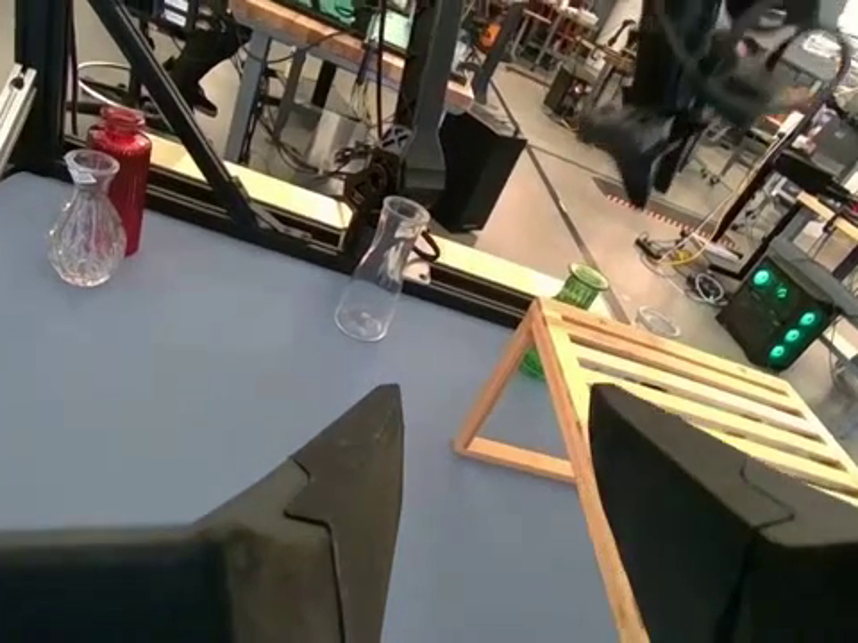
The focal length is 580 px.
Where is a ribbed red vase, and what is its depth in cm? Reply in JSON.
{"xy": [117, 136], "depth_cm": 50.9}
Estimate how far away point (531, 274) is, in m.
0.869
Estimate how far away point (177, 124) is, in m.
0.608
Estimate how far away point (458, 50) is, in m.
0.599
